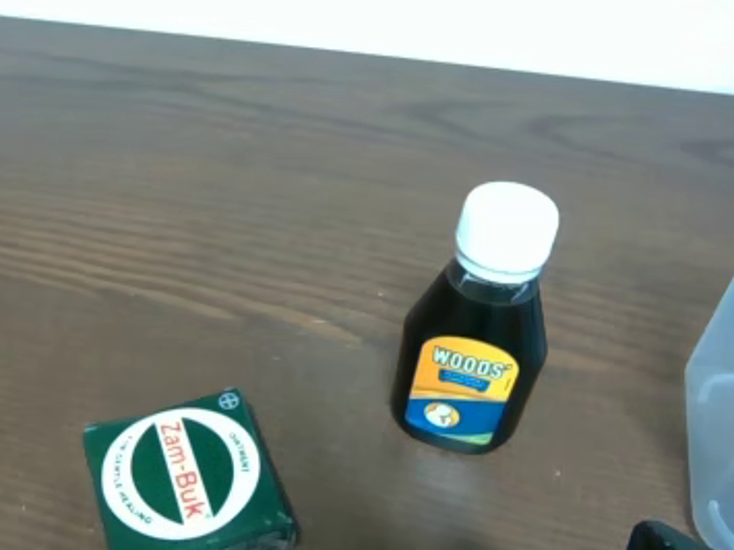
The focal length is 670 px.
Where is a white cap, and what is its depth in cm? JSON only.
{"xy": [511, 214], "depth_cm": 21.5}
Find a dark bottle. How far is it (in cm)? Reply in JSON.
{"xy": [474, 325], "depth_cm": 23.6}
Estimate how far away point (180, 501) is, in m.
0.23
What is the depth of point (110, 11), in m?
0.61
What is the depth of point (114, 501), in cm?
23.2
